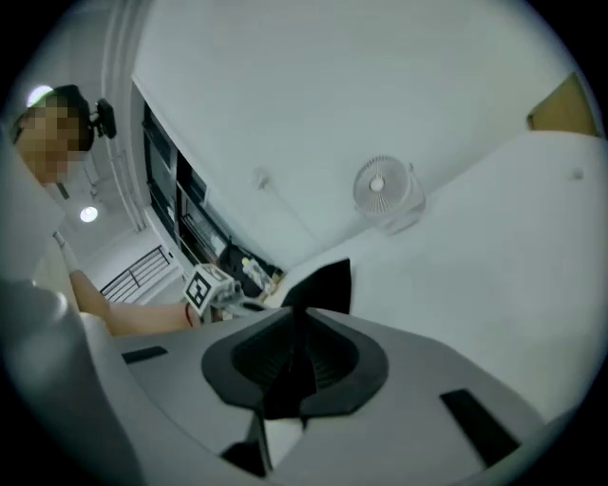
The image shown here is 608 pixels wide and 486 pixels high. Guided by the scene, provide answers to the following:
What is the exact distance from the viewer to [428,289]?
0.145 m

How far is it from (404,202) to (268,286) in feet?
2.336

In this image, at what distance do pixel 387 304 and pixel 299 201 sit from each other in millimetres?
583

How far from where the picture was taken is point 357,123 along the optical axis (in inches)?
15.56

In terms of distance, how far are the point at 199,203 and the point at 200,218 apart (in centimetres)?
33.6

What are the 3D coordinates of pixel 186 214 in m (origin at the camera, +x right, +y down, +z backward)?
(-2.137, -0.475, -2.248)

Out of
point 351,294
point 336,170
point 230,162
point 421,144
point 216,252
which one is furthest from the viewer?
point 216,252

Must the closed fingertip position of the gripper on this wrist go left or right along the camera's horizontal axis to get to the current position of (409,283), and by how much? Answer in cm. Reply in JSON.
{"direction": "right", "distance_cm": 17.1}

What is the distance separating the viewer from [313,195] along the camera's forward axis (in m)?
0.628

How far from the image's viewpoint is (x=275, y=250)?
3.166ft

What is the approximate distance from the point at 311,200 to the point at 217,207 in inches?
62.30

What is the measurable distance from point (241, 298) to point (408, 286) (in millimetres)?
302

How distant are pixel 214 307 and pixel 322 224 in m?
0.577

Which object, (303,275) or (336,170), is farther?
(303,275)

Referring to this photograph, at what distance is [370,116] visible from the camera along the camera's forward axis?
36.2 cm

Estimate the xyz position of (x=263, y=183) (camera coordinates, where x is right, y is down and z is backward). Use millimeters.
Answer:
(-197, -295, -716)

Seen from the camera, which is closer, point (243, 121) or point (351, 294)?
point (351, 294)

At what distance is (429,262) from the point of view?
0.173 meters

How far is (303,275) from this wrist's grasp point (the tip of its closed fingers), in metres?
0.540

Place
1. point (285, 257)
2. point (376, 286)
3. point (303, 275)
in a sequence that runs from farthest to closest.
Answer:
point (285, 257)
point (303, 275)
point (376, 286)

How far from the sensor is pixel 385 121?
13.88 inches

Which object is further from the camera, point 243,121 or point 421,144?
point 243,121

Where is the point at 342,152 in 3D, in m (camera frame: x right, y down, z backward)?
(0.155, -0.325, -0.475)

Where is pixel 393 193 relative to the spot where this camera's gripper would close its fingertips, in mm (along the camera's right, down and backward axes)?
(205, -152, -160)

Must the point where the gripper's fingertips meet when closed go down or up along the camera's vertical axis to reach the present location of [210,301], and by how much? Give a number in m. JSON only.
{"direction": "down", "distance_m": 0.054}

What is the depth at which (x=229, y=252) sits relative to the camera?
0.963 m

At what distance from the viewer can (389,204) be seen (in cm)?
27.8
